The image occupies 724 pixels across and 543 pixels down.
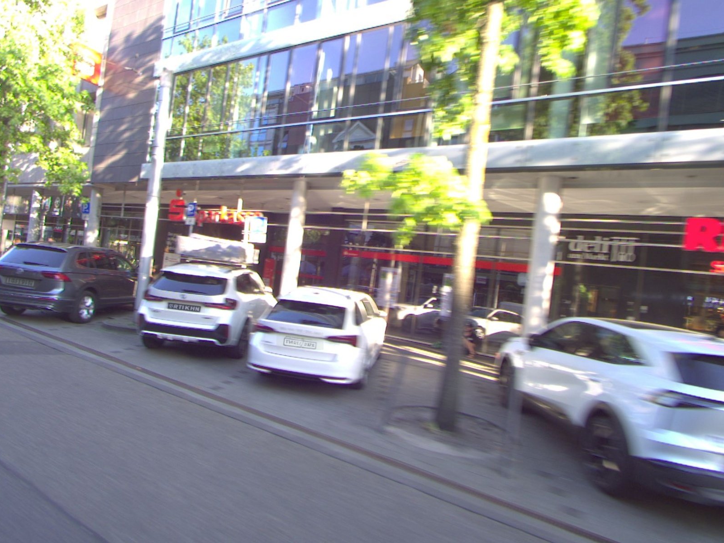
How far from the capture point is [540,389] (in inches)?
231

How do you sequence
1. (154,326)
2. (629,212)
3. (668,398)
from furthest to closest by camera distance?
1. (629,212)
2. (154,326)
3. (668,398)

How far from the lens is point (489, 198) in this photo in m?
11.0

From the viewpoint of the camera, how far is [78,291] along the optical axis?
9.22m

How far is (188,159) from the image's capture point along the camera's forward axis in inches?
662

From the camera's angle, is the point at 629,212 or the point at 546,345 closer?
the point at 546,345

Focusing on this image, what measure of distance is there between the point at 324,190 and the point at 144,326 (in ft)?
21.3

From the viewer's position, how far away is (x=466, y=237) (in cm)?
556

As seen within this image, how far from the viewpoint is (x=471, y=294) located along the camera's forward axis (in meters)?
5.56

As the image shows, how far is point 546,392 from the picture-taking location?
5727 mm

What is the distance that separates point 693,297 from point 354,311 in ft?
27.9

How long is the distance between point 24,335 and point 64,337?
608 millimetres

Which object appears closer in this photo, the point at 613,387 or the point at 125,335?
the point at 613,387

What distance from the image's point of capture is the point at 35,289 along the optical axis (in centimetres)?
876

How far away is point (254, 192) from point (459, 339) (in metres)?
10.2

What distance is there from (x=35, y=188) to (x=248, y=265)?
16.7 m

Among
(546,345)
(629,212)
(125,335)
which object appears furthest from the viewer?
(629,212)

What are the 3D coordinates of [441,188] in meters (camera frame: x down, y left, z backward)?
(-0.83, -0.82, -4.69)

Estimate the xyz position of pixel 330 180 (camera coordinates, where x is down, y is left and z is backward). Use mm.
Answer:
(-2266, 836, -11598)

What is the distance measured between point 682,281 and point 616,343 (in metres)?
7.26

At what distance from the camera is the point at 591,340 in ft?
17.0

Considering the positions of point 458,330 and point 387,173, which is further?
point 458,330

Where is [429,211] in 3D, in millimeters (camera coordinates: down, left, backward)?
(-757, -879, -5917)
